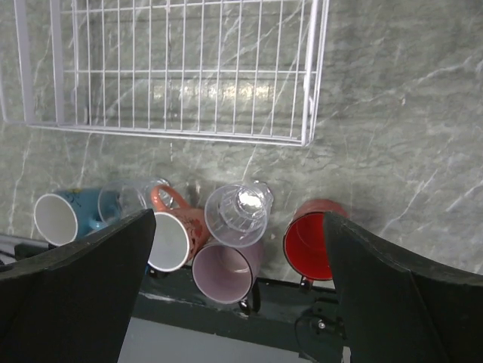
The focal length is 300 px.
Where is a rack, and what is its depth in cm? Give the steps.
Location: (193, 69)
Edge pixels: (18, 55), (321, 73)
Span in pixels = sqrt((321 - 18)^2 + (73 - 55)^2) = 304 px
Actual span: about 45.5 cm
Depth = focal length * actual span / span in pixels = 300 * 45.5 / 304 = 44.9 cm
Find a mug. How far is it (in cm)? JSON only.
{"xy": [182, 234], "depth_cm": 39.5}
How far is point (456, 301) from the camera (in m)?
0.053
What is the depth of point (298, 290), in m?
0.468
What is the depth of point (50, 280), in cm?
7.3
